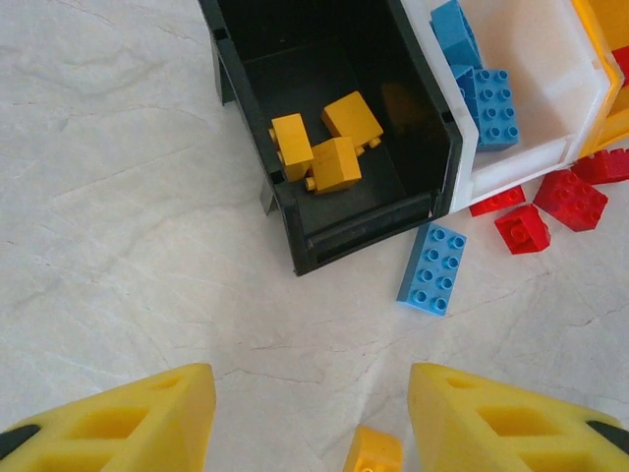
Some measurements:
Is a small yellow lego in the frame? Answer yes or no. yes
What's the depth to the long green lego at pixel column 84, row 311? I can't see the long green lego here.
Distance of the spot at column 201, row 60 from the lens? I'd say 29.5 centimeters.
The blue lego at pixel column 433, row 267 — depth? Maybe 28.4 centimeters.
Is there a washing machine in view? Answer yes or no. no
